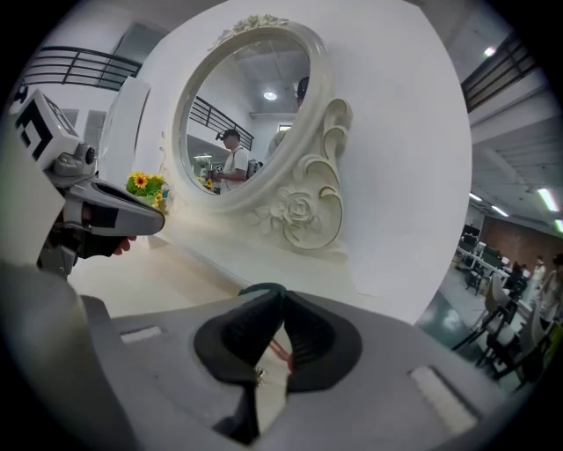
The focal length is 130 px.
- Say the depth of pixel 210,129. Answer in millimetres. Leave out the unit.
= 3452
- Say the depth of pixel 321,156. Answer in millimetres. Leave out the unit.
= 225
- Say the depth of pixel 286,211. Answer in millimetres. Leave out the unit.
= 265
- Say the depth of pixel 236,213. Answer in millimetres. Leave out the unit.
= 305
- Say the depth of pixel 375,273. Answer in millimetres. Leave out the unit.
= 259
